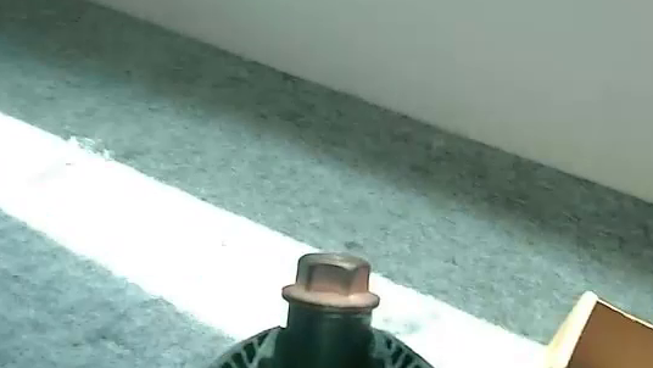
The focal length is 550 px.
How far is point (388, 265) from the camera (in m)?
0.322
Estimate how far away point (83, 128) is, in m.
0.371
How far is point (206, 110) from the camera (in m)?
0.416
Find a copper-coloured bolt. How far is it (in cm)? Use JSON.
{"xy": [331, 279], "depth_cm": 11.0}
